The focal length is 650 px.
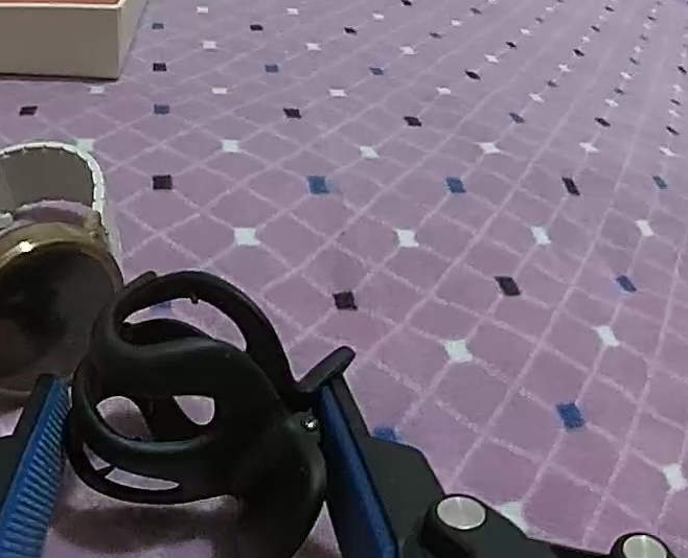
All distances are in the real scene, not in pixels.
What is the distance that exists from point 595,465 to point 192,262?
124mm

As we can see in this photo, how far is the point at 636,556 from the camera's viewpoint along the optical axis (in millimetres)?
72

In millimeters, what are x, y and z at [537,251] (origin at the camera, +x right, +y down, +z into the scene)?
(67, -8, 215)

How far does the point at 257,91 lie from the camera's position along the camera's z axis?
10.51 inches

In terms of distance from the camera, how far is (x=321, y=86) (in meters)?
0.28

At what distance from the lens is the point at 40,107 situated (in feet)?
0.74

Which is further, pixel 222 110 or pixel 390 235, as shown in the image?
pixel 222 110

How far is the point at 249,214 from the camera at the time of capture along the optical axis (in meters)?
0.20

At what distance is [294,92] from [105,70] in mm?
83

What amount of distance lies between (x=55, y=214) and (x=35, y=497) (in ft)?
0.40

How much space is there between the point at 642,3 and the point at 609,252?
0.44 metres

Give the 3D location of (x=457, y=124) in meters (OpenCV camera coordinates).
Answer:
(0.051, -0.065, 0.274)

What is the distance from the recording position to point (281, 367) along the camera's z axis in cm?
10.9

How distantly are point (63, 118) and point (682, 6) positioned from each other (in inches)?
24.84

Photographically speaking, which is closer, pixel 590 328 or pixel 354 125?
pixel 590 328

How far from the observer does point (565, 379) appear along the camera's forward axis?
0.568ft

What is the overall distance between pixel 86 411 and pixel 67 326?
1.69 inches

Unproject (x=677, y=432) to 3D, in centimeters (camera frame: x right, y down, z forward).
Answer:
(9.8, 4.4, 16.5)

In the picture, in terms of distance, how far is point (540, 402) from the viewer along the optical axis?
16.6cm

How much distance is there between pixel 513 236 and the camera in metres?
0.22

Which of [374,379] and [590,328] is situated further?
[590,328]

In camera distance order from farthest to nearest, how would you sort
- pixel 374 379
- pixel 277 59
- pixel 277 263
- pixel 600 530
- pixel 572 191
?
pixel 277 59
pixel 572 191
pixel 277 263
pixel 374 379
pixel 600 530

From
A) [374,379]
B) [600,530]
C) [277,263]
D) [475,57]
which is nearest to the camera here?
[600,530]
